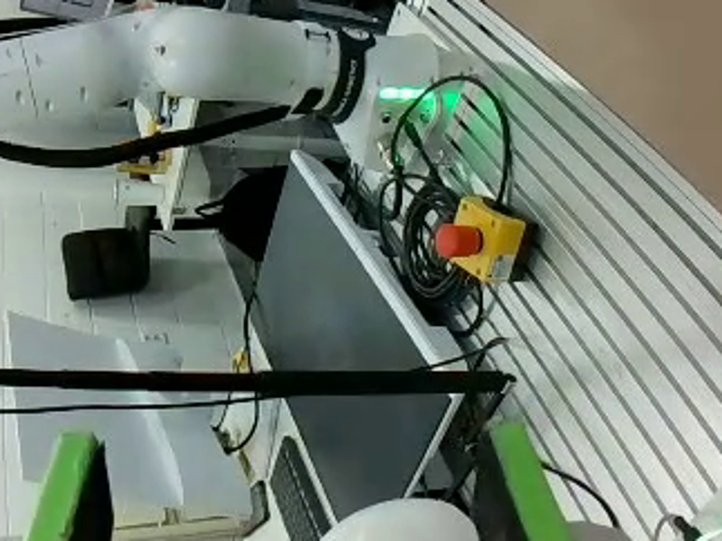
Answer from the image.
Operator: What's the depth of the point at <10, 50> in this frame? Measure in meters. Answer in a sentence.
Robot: That's 0.81m.
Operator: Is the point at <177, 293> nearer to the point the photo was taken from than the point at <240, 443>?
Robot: Nope.
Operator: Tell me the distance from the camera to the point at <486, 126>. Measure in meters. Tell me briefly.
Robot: Depth: 0.97m.
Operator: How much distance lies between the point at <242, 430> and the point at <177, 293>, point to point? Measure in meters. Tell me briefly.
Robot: About 1.98m.
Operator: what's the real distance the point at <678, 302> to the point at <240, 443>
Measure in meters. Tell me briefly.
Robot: 1.00m
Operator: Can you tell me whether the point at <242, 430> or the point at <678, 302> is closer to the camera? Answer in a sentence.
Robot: I'd say the point at <678, 302>.
